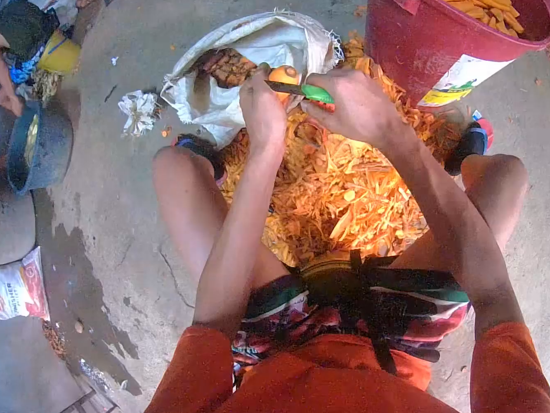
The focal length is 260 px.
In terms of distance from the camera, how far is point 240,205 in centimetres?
31.5

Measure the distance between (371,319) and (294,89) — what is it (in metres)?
0.382

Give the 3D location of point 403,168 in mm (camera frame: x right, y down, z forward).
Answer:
(162, -50, 292)

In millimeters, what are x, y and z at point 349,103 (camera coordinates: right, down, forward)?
(89, -128, 288)

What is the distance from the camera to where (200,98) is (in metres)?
0.811

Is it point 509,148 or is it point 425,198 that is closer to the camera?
point 425,198

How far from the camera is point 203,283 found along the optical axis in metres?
0.316

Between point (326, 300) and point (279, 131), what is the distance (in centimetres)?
30.7

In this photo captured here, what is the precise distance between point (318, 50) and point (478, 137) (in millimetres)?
640

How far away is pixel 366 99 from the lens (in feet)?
0.929

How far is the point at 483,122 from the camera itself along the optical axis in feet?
2.179

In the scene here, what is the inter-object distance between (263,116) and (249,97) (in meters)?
0.038

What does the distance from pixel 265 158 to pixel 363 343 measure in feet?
1.069

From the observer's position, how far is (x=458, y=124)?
692 millimetres

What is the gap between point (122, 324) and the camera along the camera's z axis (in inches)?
40.25

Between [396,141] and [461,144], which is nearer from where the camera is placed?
[396,141]

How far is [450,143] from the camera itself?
697 mm

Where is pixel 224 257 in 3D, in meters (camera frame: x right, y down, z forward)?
(-0.064, 0.062, 0.312)

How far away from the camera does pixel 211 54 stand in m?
0.792

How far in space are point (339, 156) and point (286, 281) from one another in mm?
332
